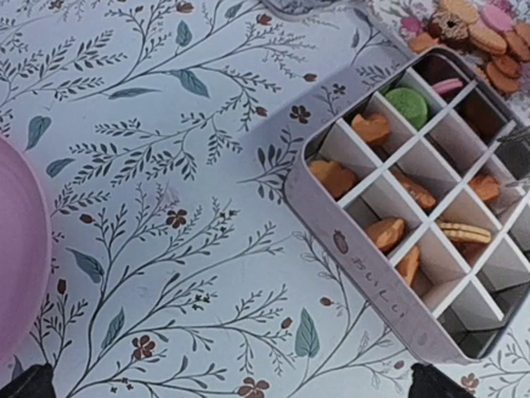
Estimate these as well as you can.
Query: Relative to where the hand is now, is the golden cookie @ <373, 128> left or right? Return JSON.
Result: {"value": "right"}
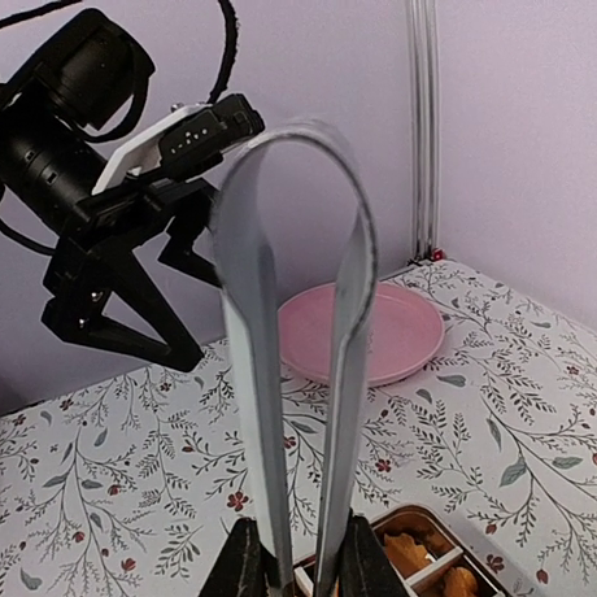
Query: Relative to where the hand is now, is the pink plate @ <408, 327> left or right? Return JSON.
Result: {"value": "right"}
